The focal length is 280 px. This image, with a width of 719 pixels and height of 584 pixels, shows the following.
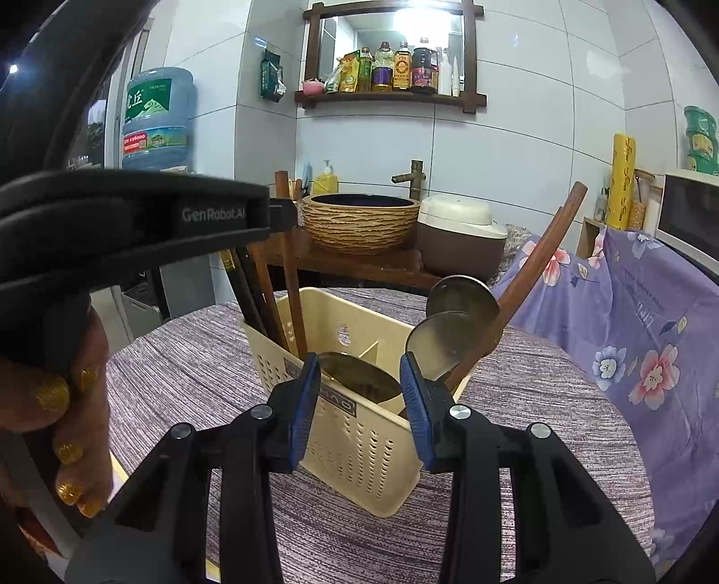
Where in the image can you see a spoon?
(359,375)

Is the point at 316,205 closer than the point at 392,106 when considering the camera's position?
Yes

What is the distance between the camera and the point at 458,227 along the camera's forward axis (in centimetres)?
58.4

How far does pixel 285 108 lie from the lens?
0.940m

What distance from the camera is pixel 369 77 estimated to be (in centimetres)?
83.1

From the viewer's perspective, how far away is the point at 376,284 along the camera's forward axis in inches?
30.24

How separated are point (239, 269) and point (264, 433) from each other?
0.405 feet

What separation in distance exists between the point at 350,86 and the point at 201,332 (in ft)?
3.215

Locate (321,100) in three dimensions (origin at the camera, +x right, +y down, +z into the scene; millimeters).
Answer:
(-159, -781, 939)

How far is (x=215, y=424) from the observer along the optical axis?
0.251m

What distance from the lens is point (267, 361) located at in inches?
6.65

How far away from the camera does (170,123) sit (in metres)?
0.616

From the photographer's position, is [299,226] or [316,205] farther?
[299,226]

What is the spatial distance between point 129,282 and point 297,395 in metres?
1.131

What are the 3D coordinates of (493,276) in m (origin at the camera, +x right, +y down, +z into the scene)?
(0.342, -0.035, 0.653)

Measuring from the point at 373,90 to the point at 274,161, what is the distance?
0.478 metres

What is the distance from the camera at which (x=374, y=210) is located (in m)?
0.700

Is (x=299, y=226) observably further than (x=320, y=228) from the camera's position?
Yes
